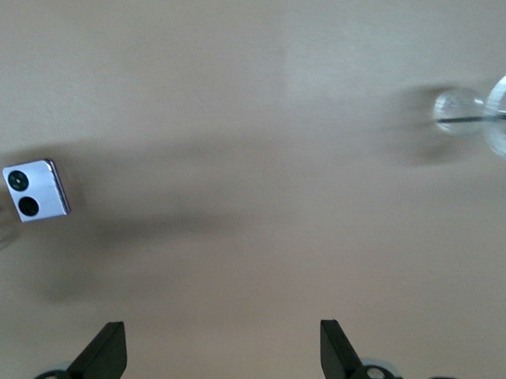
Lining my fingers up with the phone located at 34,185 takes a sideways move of 0.296 m to the left.
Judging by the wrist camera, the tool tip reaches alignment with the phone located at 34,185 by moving up.
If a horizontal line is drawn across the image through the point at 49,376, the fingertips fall above it.
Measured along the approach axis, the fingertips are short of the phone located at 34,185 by 0.331 m.
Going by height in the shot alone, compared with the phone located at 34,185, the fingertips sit lower.
